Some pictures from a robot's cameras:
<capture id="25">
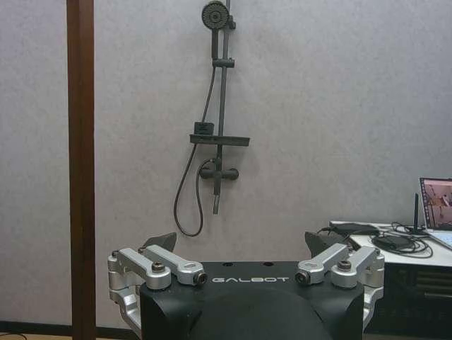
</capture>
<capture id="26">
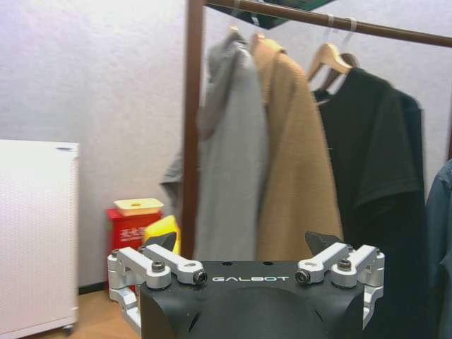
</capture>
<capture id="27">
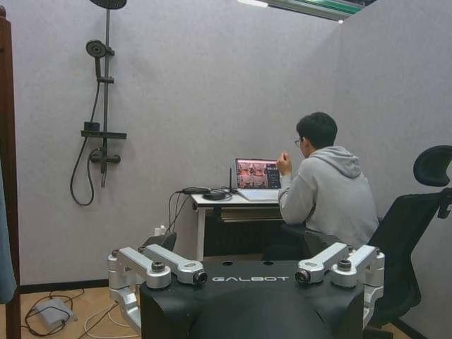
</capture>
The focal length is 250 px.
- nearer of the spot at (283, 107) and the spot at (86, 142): spot at (86, 142)
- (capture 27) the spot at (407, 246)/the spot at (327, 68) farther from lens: spot at (327, 68)
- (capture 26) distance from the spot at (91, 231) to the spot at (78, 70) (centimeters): 104.7
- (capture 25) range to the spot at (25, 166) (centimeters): 123.6
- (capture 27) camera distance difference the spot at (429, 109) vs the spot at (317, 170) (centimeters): 24.1
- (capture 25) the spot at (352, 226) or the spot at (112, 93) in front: spot at (352, 226)
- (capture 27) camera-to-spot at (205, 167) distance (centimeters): 184.9
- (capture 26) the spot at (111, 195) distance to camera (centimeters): 165.6
